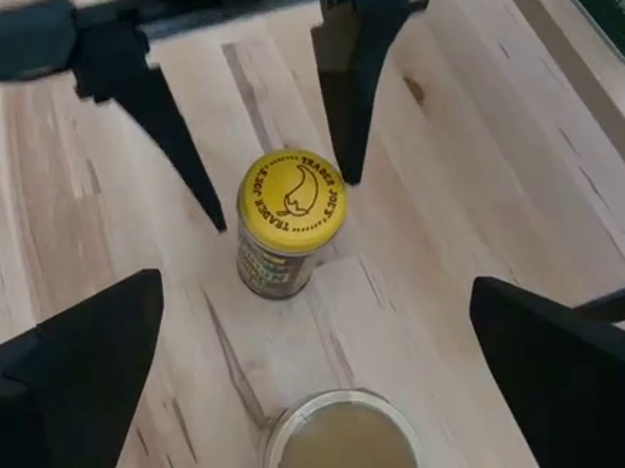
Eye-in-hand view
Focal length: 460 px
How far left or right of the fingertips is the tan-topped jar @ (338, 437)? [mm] 13 millimetres right.
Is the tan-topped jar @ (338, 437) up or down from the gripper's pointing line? Down.
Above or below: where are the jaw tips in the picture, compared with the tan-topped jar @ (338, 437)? Above.
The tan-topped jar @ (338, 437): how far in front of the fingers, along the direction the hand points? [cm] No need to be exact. Approx. 3 centimetres.
